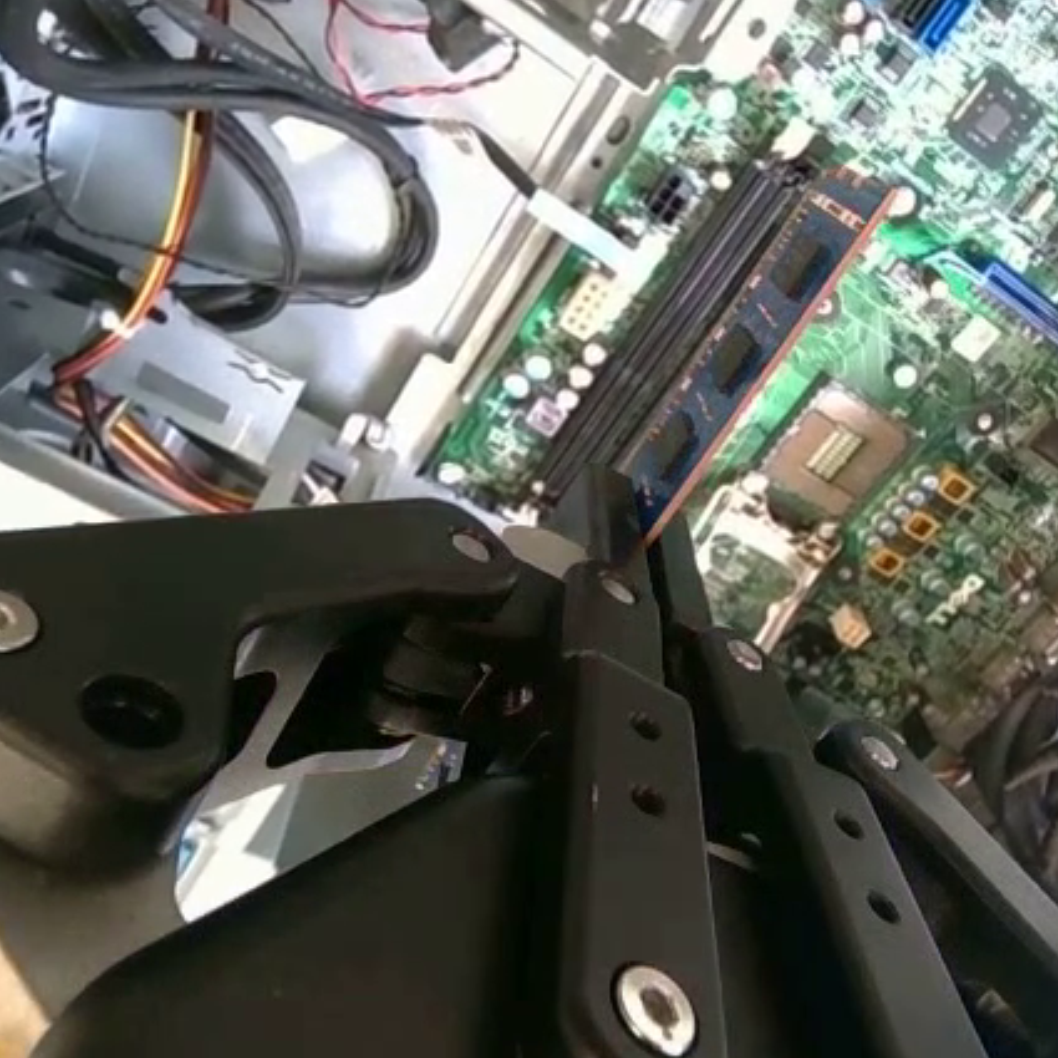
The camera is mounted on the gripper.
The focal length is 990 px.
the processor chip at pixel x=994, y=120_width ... 0.023 meters.
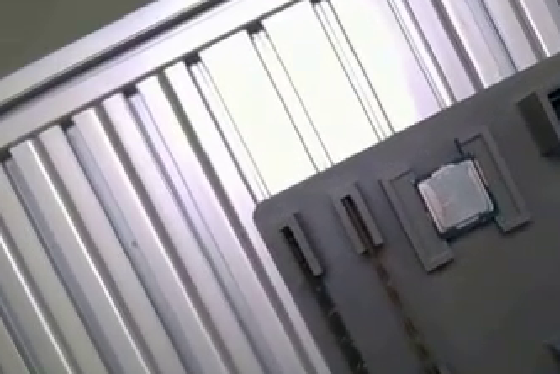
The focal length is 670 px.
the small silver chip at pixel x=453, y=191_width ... 0.034 meters.
